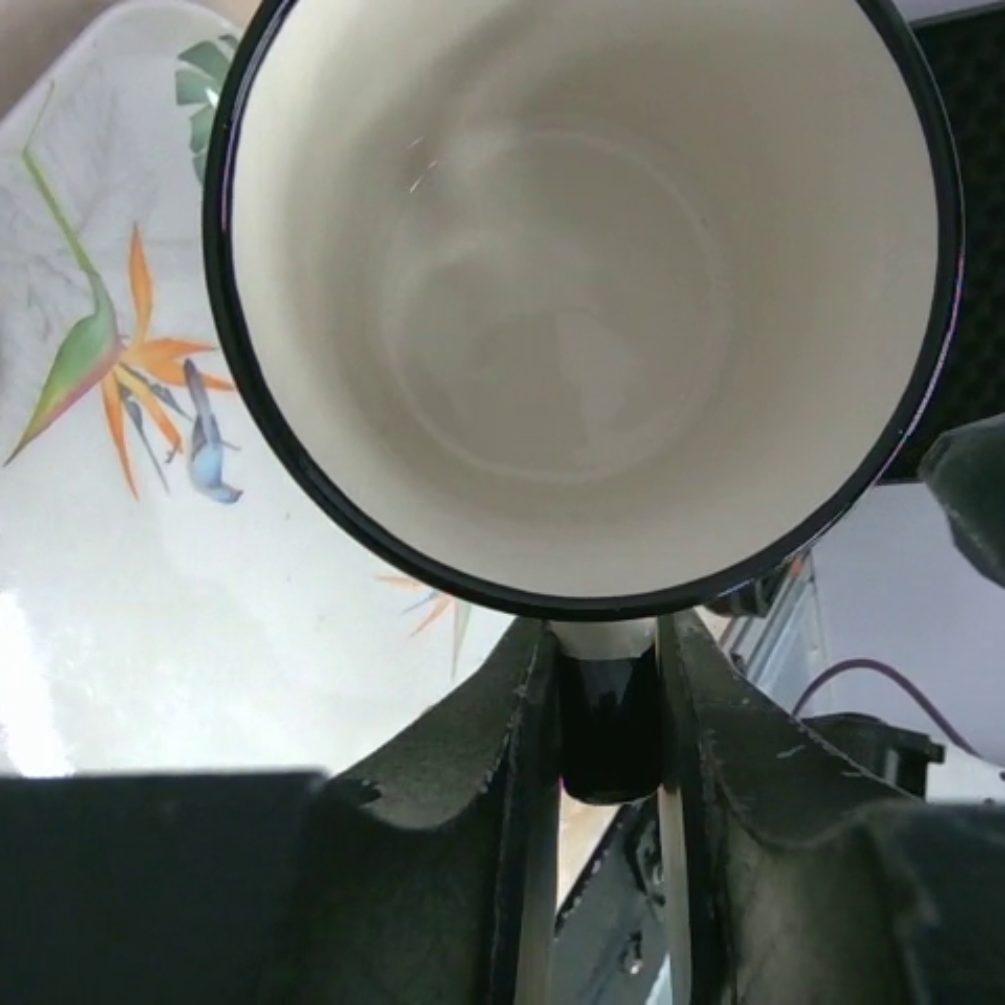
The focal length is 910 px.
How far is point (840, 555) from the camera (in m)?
0.864
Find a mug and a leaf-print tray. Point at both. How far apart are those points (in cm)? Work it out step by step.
Mug: pixel (581, 214), depth: about 14.3 cm
Leaf-print tray: pixel (38, 587), depth: about 23.0 cm
Gap across the image: about 15.7 cm
Depth gap = 23.0 - 14.3 = 8.7 cm
Distance = sqrt(gap across the image^2 + depth gap^2) = sqrt(15.7^2 + 8.7^2) = 17.9 cm
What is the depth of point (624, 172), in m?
0.143
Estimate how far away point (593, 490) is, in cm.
14.2
